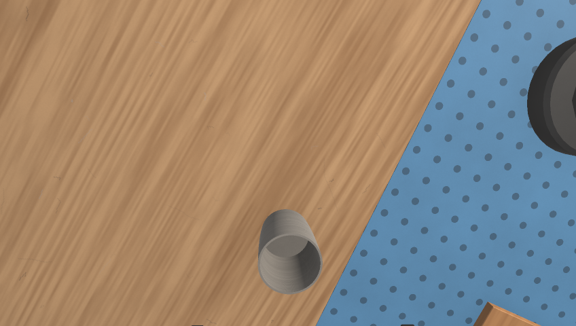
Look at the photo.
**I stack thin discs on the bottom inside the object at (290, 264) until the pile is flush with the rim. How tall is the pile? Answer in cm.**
5.0

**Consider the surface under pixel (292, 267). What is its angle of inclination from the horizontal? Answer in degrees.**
88

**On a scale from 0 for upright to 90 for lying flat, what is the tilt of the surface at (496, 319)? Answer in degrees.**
90

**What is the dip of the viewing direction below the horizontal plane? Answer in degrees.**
79

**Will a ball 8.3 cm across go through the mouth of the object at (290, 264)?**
No.

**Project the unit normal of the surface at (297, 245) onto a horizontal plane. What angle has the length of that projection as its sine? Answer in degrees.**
0

